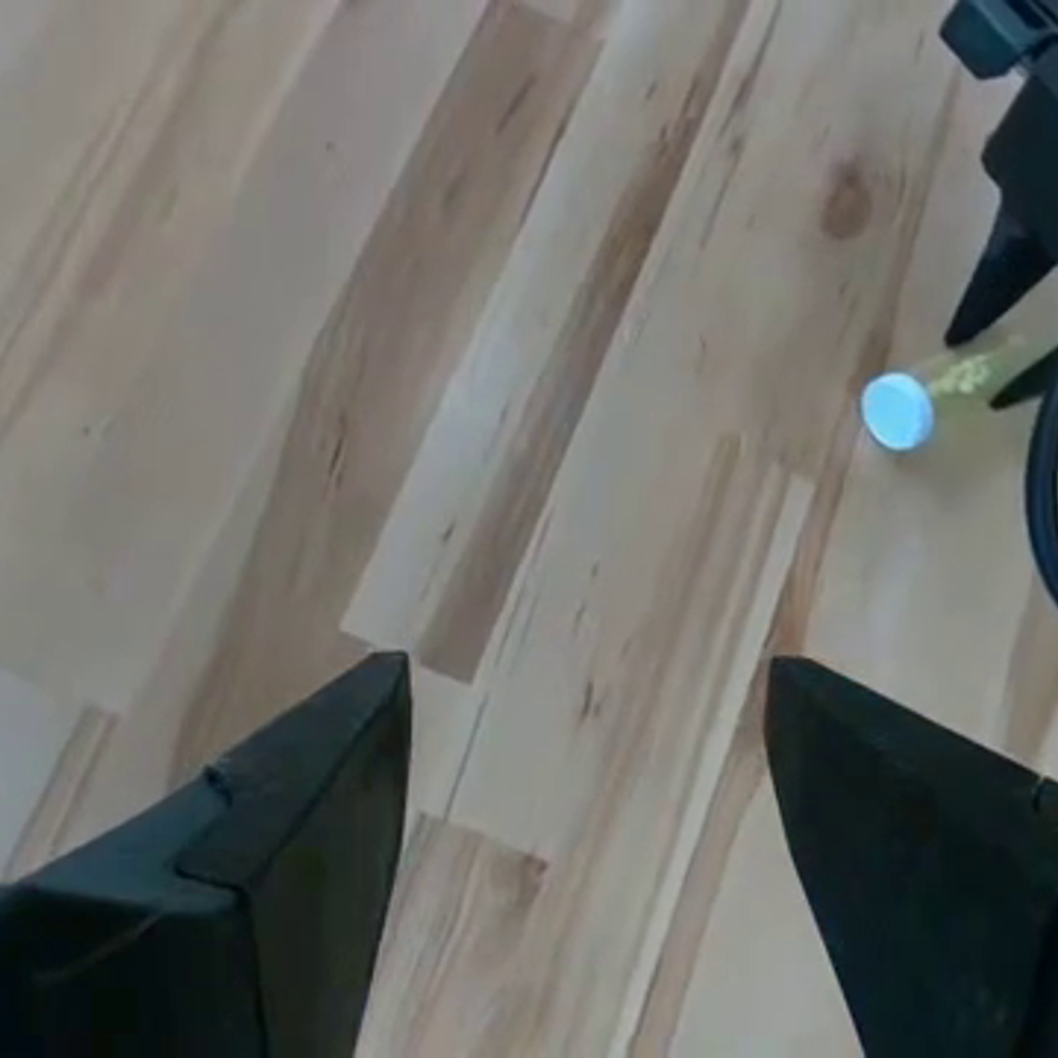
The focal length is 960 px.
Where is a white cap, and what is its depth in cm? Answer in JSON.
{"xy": [897, 401], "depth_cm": 33.3}
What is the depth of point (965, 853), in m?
0.068
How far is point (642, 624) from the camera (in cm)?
31.1
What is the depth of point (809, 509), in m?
0.332
